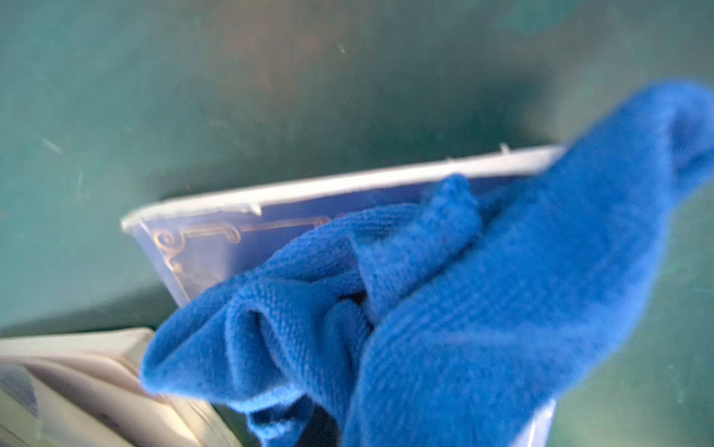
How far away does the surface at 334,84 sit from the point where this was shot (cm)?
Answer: About 7.0 cm.
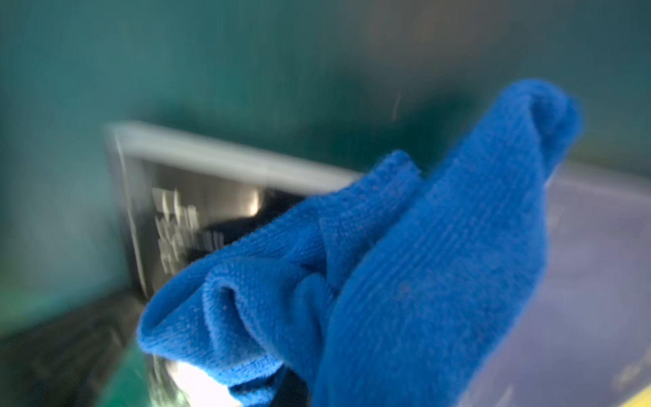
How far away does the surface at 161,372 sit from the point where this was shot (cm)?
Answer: About 12.8 cm.
